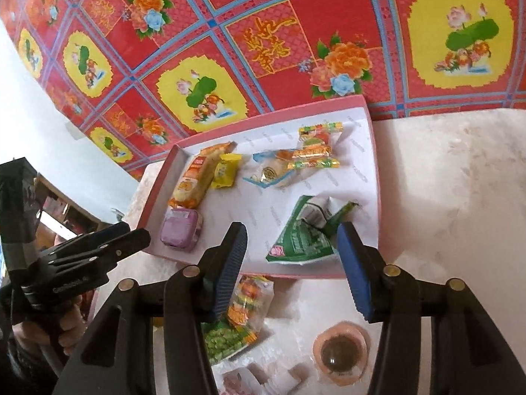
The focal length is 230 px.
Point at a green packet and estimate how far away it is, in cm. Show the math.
Position in the image: (316, 218)
Edge pixels: (296, 263), (326, 195)
Size in pixels = √((326 - 296)² + (263 - 195)²) = 74 px
Actual size ≈ 5.5 cm
Distance = focal length × actual size / size in pixels = 230 × 5.5 / 74 = 17.1 cm
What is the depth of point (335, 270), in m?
0.159
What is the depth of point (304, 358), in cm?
12.5
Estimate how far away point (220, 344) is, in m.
0.128
